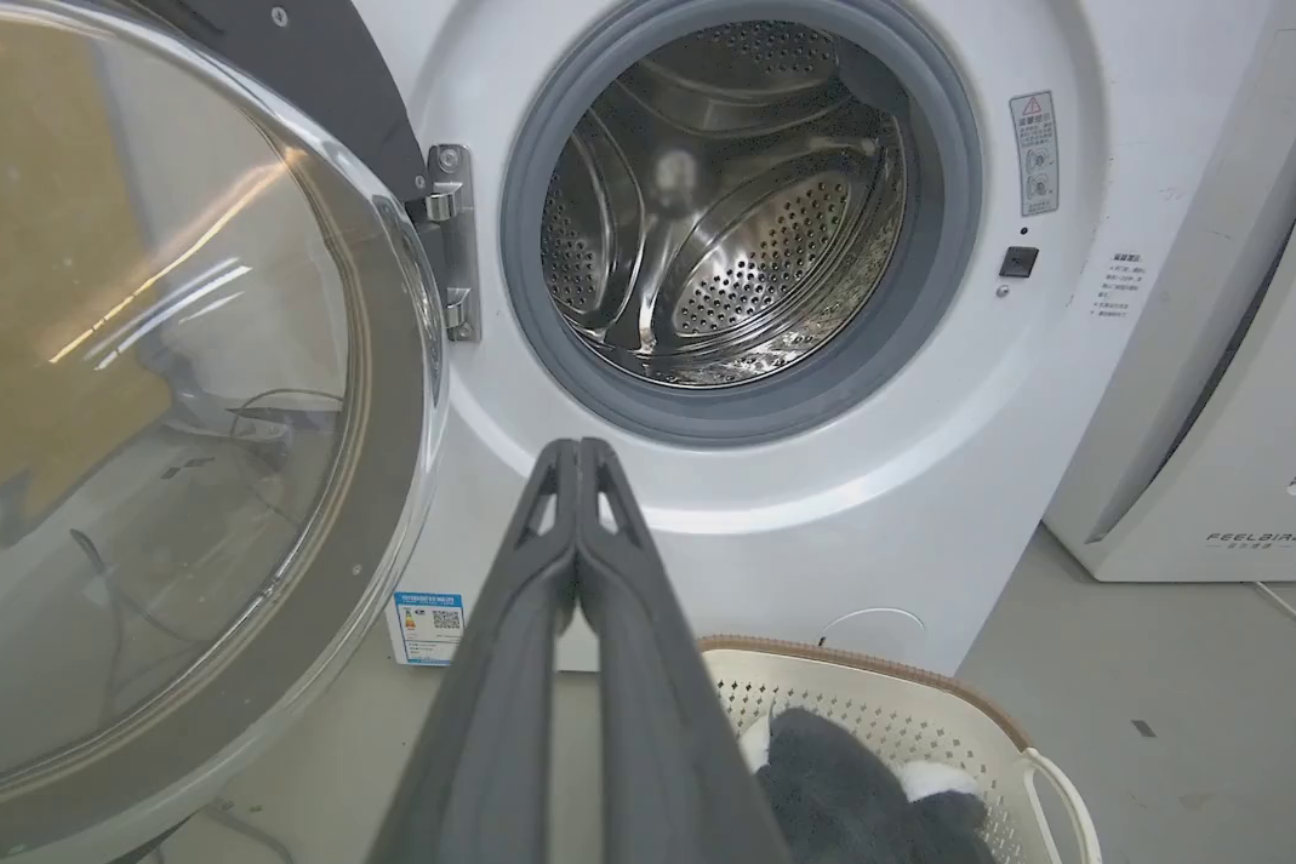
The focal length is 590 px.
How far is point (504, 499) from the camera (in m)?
0.516
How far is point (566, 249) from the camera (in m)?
0.792
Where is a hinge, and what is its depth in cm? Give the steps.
Location: (446, 201)
Opposite edges: (444, 144), (457, 340)
Size in the image = √((457 - 444)² + (340 - 144)²) = 196 px
True size ≈ 13.8 cm
Depth = focal length × true size / size in the image = 590 × 13.8 / 196 = 41.5 cm
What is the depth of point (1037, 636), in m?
0.724
